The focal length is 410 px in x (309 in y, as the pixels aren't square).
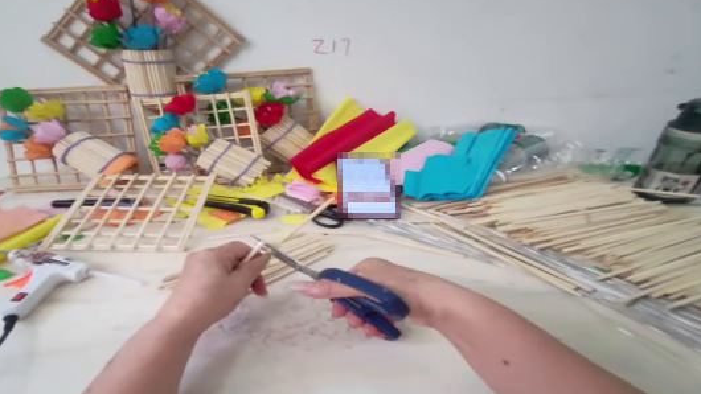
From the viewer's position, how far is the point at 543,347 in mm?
266

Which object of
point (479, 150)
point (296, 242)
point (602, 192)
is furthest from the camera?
point (479, 150)

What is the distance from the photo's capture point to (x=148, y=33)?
1.902 feet

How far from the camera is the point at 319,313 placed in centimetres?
38.4

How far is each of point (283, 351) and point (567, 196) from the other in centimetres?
46.2

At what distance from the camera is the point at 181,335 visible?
10.27 inches

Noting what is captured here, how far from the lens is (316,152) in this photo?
2.098ft

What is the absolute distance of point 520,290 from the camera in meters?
0.45

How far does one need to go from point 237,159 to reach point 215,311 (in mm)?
400

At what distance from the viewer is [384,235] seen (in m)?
0.54

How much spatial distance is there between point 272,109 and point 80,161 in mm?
326

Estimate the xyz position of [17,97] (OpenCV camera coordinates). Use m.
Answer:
(-0.510, -0.206, 0.574)

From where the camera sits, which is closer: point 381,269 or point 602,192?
point 381,269

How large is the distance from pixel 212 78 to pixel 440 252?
0.47m

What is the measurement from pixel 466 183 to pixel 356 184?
15.1 cm

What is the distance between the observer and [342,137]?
2.223 ft

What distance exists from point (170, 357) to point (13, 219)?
458mm

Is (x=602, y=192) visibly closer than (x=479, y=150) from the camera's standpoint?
Yes

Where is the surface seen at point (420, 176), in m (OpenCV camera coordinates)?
(0.101, -0.040, 0.659)

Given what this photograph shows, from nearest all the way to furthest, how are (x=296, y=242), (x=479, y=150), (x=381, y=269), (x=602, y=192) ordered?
(x=381, y=269)
(x=296, y=242)
(x=602, y=192)
(x=479, y=150)

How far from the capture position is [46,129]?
579 mm

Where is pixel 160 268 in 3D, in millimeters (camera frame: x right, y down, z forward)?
(-219, 110, 443)
